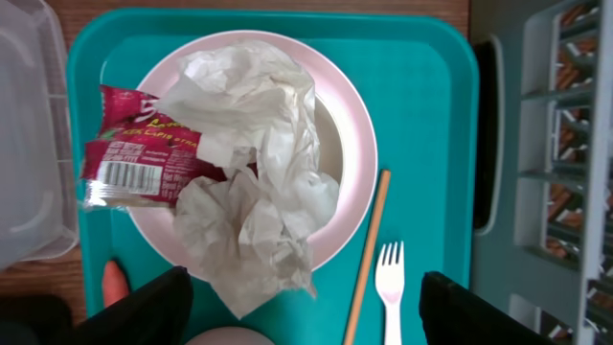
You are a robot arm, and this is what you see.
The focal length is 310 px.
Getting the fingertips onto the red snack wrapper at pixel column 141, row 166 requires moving 88 mm left, 3 mm up and 79 mm forward.
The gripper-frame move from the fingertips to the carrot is 141 mm left, 107 mm down and 96 mm forward.
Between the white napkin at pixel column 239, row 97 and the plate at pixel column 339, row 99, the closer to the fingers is the white napkin.
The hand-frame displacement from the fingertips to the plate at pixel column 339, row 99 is 23 mm right, 23 mm up and 147 mm forward.
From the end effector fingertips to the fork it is 179 mm.
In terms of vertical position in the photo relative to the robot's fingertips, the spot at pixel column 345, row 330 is further down.
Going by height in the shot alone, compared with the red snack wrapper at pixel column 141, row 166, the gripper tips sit lower.
